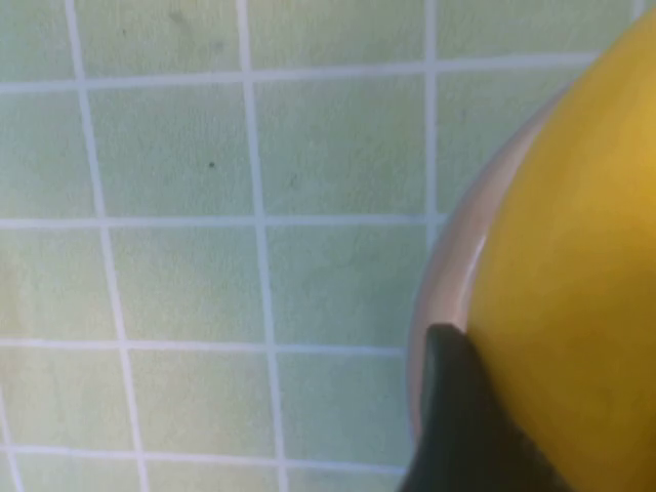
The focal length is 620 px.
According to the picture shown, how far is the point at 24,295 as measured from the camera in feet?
0.690

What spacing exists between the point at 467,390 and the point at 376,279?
9.5 centimetres

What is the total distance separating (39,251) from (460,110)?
0.460ft

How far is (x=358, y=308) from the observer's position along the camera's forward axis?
0.187 meters

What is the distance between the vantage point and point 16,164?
0.199 metres

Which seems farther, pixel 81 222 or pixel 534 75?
pixel 81 222

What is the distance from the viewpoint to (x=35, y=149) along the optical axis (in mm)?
196

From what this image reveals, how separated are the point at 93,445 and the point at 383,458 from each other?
10.1 cm

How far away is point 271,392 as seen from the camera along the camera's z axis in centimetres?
19.9

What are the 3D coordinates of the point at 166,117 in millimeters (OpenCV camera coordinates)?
(-47, -42, 185)

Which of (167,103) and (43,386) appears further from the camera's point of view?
(43,386)

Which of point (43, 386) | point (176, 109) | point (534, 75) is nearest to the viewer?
point (534, 75)

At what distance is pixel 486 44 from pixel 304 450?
0.134 meters

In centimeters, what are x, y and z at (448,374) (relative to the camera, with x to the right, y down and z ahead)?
(1.9, 1.8, 9.5)

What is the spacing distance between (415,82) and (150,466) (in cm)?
15.3

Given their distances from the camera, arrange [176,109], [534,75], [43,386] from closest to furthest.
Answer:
[534,75]
[176,109]
[43,386]

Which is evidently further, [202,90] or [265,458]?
[265,458]

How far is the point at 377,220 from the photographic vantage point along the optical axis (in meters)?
0.179

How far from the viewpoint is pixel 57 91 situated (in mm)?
190

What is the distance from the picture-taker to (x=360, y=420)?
19.7cm

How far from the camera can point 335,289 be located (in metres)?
0.187

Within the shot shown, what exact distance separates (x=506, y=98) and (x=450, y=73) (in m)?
0.016

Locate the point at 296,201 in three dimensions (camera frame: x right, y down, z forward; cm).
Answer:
(-0.9, -1.7, 18.3)
